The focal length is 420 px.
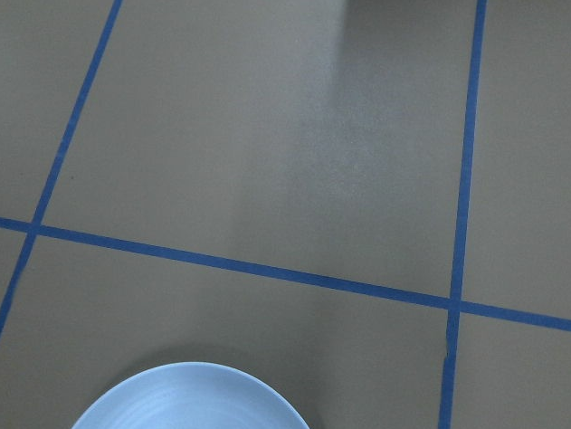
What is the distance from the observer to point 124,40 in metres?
0.456

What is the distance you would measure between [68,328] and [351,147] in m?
0.311

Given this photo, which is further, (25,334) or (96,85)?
(96,85)

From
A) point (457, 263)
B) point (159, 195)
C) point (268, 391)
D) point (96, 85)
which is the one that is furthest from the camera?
point (96, 85)

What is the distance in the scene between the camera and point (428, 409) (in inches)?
13.63

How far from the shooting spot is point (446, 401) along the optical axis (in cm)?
34.7

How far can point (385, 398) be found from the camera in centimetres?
35.0

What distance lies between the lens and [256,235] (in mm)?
392

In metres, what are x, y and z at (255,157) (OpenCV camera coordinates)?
(-0.029, -0.057, 0.413)

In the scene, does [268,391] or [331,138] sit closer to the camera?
[268,391]

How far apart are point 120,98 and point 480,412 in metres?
0.447

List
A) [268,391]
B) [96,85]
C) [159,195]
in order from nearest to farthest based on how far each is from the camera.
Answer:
[268,391], [159,195], [96,85]

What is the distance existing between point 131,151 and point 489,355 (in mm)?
381

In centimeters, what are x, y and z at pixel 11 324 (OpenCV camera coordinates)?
(-24.9, 10.0, 38.0)

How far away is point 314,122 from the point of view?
42.0 cm

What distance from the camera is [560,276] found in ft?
1.213

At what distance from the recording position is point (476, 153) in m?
0.404

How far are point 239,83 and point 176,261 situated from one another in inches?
7.59

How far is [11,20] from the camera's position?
0.469 metres

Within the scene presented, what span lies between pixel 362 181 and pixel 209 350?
0.686 feet

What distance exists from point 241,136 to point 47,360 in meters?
0.271

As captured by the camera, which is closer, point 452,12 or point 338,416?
point 338,416

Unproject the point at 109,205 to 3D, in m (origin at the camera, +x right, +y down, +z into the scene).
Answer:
(-0.171, -0.008, 0.406)
